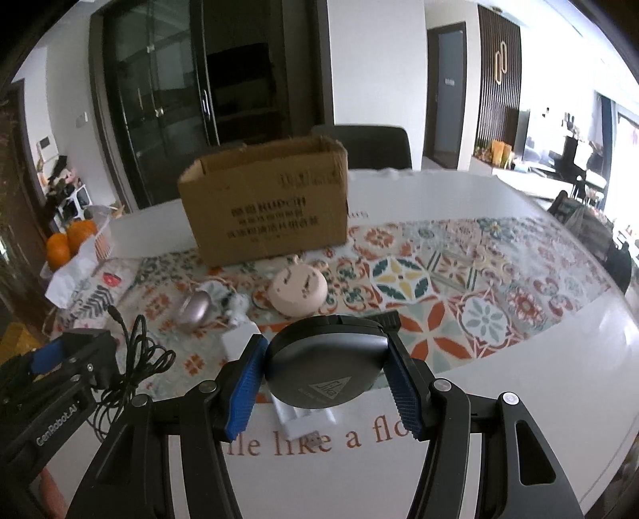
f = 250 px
[request] Would you say the patterned tile runner @ (479, 280) is behind the silver egg-shaped case @ (194, 310), depth-wise, from the camera's view? Write 1 for yes and 0 for no.
[reply] 1
[request] Would you say the white battery charger @ (304, 419) is behind the white worktop @ (499, 200), depth-wise, from the camera's view? Write 1 for yes and 0 for no.
[reply] 0
[request] Would you say the spot at (246, 460) is behind the round dark-grey case @ (326, 367), depth-wise, from the camera's view? Write 1 for yes and 0 for no.
[reply] 1
[request] Would you say the spot at (235, 335) is behind the spot at (260, 452), depth-wise, from the camera's view? Write 1 for yes and 0 for no.
[reply] 1
[request] Would you say the spot at (400, 275) is behind the spot at (324, 344), depth-wise, from the camera's view? Write 1 for yes and 0 for no.
[reply] 1
